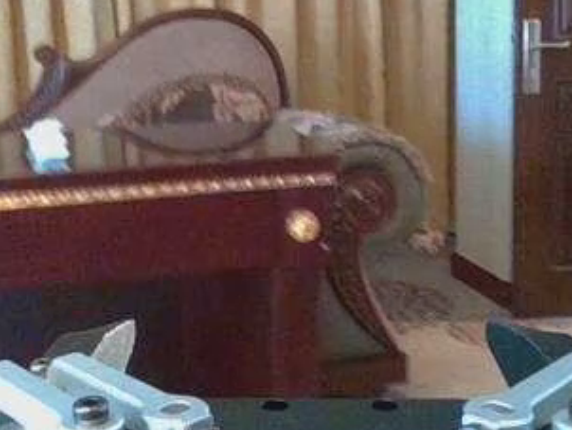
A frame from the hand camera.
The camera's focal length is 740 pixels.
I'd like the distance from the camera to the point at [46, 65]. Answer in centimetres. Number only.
241.4
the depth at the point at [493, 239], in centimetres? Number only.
266.9
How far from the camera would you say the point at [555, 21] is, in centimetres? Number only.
232.8
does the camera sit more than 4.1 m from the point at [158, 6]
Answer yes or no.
no
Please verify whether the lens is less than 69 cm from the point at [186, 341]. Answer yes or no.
no
